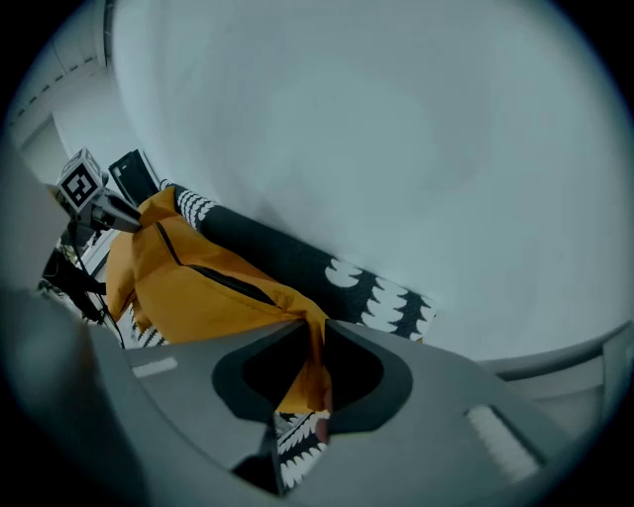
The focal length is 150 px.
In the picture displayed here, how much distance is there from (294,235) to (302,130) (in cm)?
15.0

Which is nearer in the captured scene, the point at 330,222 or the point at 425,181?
the point at 425,181

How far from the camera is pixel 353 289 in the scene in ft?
0.560

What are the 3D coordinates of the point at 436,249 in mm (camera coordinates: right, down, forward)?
(110, -1, 118)

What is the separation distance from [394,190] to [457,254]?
8.4 centimetres

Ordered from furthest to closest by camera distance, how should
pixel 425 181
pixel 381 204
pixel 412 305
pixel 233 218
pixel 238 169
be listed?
pixel 233 218
pixel 238 169
pixel 412 305
pixel 381 204
pixel 425 181

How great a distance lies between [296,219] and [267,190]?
59 mm

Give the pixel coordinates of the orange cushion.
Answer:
(188, 287)

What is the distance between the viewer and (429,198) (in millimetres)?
95

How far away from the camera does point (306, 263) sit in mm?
201

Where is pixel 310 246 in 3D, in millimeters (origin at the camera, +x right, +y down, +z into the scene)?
(-11, -6, 216)

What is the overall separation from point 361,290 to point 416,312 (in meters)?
0.070

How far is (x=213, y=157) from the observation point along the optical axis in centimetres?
21.9

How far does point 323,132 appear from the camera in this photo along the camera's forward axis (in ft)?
0.345

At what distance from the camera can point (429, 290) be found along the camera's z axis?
0.498ft

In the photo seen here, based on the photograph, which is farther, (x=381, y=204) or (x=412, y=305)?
(x=412, y=305)

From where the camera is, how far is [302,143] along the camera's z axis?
122 millimetres

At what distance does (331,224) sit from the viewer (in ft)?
0.578
